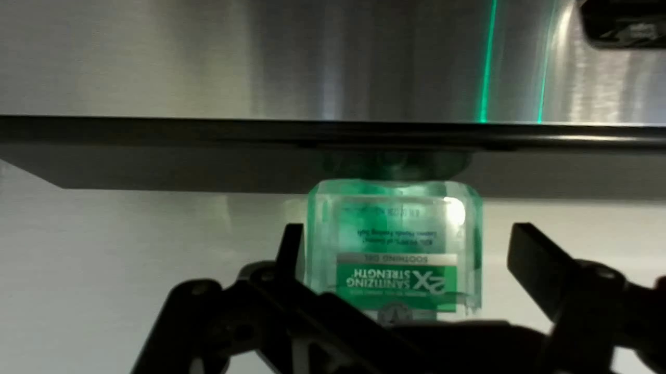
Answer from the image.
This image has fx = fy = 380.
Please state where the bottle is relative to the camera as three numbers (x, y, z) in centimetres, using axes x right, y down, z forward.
(2.2, 2.3, 14.7)
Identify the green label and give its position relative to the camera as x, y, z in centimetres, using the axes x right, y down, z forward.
(2.8, 3.4, 14.4)
